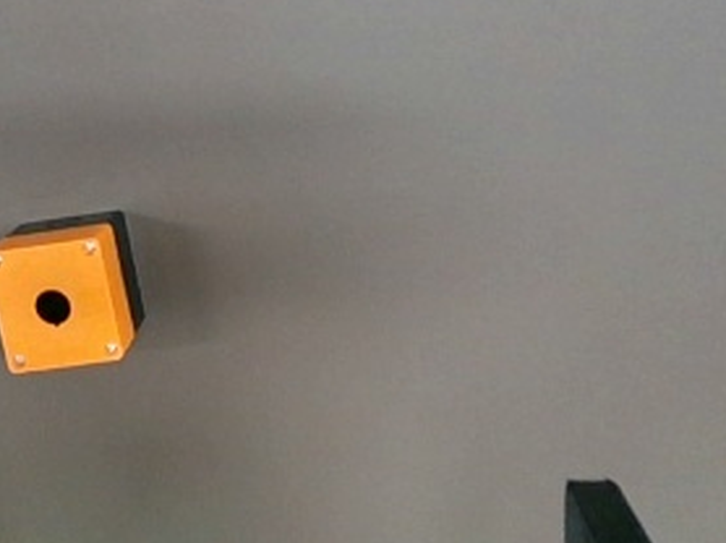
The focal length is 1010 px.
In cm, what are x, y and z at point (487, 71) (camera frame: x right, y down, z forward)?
(7.6, -12.3, 61.4)

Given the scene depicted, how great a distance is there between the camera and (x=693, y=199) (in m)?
0.64

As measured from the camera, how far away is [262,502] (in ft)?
2.34

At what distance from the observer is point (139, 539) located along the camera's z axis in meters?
0.72

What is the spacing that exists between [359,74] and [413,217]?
9.8cm

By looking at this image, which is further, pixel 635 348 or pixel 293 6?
pixel 635 348

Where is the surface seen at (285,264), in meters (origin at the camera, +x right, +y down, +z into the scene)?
(-0.050, -0.006, 0.656)

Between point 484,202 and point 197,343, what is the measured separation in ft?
0.69

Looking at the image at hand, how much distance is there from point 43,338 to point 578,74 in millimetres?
360

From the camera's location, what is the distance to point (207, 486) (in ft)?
2.33

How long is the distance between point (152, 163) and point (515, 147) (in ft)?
0.75

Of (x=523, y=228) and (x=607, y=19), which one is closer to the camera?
(x=607, y=19)

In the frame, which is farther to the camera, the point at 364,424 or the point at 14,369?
the point at 364,424

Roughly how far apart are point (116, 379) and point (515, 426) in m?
0.27

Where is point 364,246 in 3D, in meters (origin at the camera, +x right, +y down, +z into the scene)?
(0.001, -0.017, 0.652)

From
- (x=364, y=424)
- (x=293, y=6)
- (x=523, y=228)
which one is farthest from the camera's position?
(x=364, y=424)

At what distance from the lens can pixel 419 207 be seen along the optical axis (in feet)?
2.11

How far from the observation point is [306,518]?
71.6 centimetres

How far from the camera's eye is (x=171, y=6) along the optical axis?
0.60 m

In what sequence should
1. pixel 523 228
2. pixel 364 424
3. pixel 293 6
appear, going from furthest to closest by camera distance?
pixel 364 424, pixel 523 228, pixel 293 6

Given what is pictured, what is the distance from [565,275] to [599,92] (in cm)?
11.9

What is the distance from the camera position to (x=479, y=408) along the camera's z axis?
0.69 m

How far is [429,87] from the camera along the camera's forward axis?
0.62 meters
